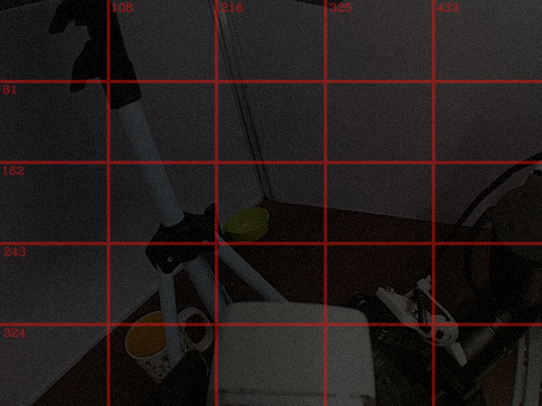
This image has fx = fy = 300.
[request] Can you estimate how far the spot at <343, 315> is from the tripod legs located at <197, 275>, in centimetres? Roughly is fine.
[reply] 20 cm
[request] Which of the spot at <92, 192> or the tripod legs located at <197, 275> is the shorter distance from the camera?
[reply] the tripod legs located at <197, 275>
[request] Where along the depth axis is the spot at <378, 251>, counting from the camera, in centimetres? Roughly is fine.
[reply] 57 cm
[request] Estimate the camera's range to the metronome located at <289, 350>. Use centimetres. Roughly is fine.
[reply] 6 cm
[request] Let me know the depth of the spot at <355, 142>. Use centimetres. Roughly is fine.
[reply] 71 cm
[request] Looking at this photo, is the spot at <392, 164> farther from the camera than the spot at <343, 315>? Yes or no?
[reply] yes
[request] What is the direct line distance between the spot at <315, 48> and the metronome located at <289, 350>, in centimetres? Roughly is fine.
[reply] 72 cm
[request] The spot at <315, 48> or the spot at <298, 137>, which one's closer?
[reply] the spot at <315, 48>
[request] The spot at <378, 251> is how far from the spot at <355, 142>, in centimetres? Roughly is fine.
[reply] 29 cm
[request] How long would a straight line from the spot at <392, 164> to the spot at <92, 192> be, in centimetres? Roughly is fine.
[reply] 68 cm
